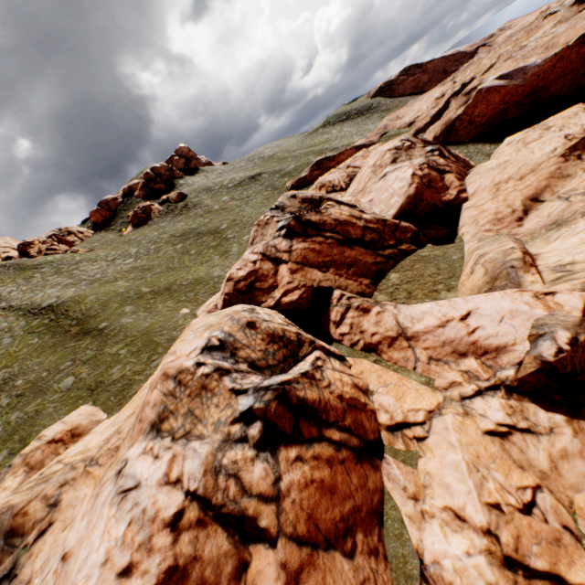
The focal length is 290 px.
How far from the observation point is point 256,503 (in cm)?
884

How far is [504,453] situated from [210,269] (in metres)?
29.6

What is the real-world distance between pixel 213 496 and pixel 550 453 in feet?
38.9

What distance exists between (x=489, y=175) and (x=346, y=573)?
2910 cm

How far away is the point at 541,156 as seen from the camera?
2386 centimetres

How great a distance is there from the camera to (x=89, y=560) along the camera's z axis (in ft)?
25.0

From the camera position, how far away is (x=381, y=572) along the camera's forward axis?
948 cm

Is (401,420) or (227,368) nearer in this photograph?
(227,368)

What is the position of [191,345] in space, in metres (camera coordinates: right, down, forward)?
(-4.88, 2.54, 14.12)

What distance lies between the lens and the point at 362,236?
76.7 feet

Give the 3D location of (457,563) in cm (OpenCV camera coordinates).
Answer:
(488, 801, 865)

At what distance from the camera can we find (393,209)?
86.0ft

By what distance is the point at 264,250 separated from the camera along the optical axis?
22.7m

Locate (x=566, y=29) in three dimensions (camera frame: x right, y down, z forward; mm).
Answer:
(35887, -34449, 38344)

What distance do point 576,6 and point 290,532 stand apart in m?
76.8

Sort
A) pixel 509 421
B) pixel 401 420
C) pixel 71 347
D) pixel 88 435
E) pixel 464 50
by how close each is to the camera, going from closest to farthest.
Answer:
pixel 509 421 < pixel 401 420 < pixel 88 435 < pixel 71 347 < pixel 464 50

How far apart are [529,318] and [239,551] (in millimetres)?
14421

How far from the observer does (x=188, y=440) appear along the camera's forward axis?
10.2 meters

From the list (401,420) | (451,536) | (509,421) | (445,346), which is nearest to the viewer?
(451,536)

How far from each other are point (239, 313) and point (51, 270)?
44.6 meters

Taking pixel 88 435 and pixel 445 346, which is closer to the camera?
pixel 445 346

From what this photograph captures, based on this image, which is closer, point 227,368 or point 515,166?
point 227,368

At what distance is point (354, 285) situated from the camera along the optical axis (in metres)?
21.2
